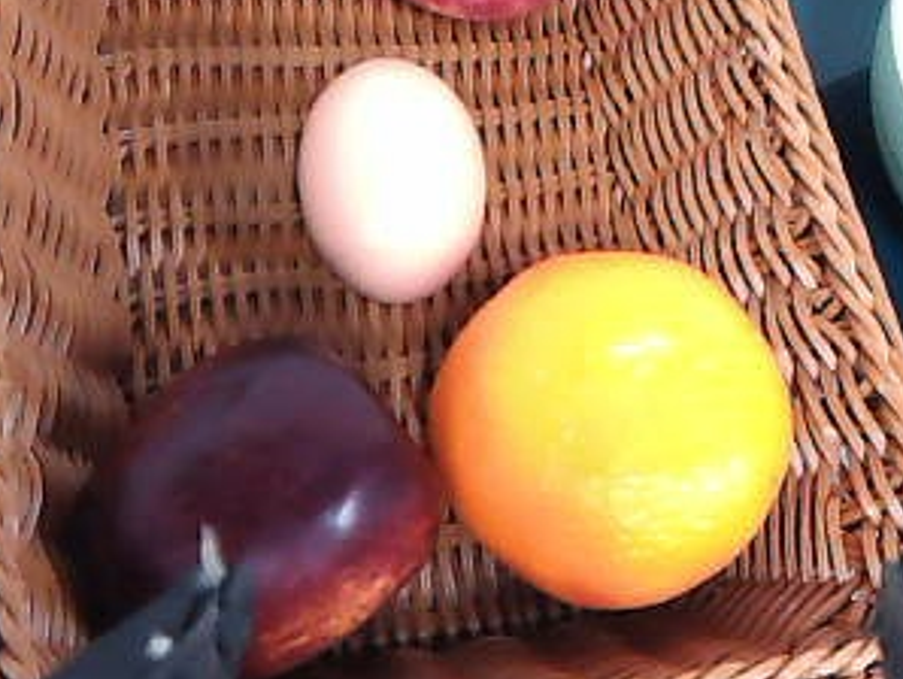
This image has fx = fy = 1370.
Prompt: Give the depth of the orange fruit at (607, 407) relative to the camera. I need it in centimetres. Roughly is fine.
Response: 27 cm.

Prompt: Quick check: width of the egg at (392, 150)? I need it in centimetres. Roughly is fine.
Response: 4 cm.

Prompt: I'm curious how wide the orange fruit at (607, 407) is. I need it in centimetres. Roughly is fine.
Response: 7 cm.

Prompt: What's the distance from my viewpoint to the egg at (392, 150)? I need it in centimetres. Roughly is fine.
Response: 31 cm.

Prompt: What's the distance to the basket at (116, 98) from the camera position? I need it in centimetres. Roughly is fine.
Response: 34 cm.

